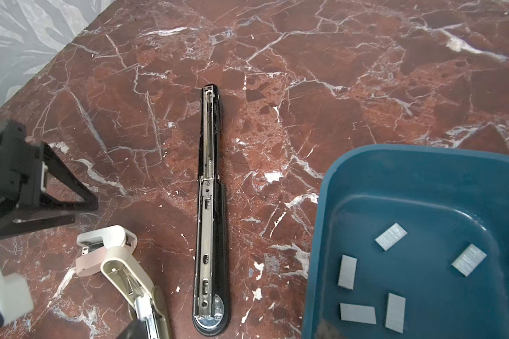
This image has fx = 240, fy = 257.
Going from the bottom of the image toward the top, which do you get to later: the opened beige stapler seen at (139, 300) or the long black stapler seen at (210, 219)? the long black stapler
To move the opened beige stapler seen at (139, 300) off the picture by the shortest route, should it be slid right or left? left
